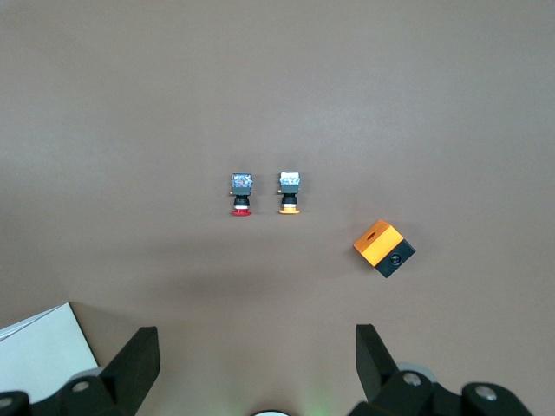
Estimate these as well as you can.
* **the point at column 437, row 295 z-depth:** 664 mm
* **larger camera distance the point at column 386, row 181 or the point at column 366, row 346:** the point at column 386, row 181
* **camera-to-point at column 292, row 247 distance:** 659 mm
